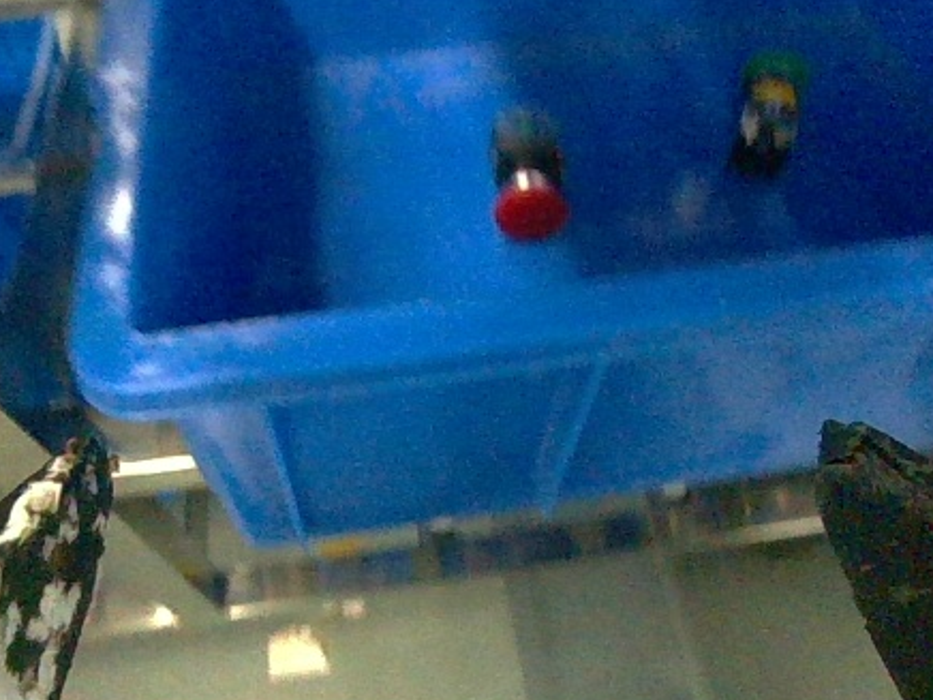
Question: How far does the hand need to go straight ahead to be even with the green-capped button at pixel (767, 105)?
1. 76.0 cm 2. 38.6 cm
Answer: 2

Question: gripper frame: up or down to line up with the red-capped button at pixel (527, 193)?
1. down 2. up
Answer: 1

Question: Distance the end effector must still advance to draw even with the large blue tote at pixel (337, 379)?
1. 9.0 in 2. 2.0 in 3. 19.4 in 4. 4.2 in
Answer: 4

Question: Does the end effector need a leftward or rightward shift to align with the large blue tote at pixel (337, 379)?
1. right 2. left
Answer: 2

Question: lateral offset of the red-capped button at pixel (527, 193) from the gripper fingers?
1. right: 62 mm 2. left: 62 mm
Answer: 1

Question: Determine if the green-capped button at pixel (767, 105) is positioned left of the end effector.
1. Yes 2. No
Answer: 2

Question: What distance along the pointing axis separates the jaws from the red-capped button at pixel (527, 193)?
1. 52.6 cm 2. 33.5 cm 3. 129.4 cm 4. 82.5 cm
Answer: 2

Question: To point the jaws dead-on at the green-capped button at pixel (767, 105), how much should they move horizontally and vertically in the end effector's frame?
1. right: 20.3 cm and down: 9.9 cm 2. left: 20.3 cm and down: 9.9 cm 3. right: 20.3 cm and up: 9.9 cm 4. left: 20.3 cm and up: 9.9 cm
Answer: 1

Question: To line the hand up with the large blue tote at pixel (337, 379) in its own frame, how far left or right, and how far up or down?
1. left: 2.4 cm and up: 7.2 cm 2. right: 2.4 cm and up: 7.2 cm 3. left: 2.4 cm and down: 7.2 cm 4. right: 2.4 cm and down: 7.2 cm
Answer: 3

